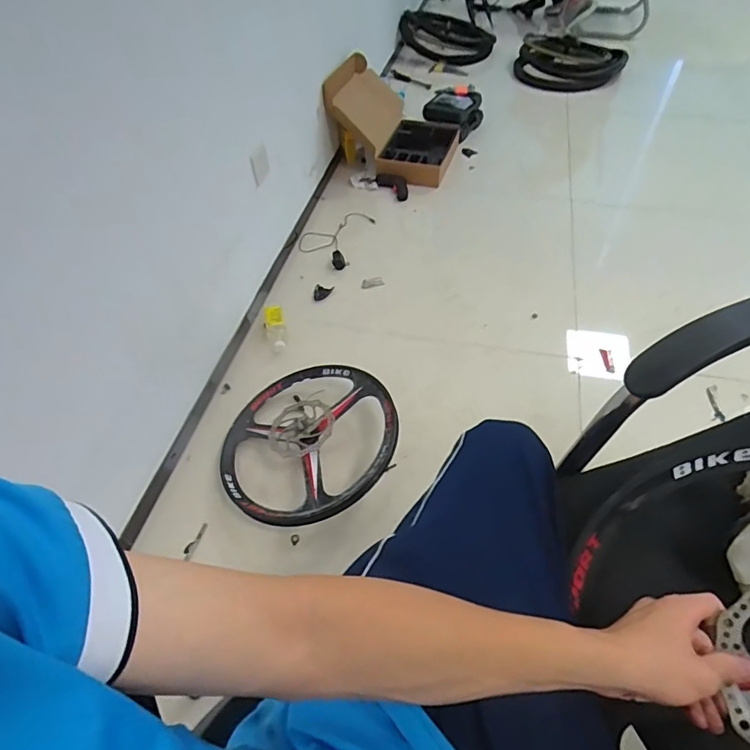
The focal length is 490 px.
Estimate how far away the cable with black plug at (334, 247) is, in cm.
174.5
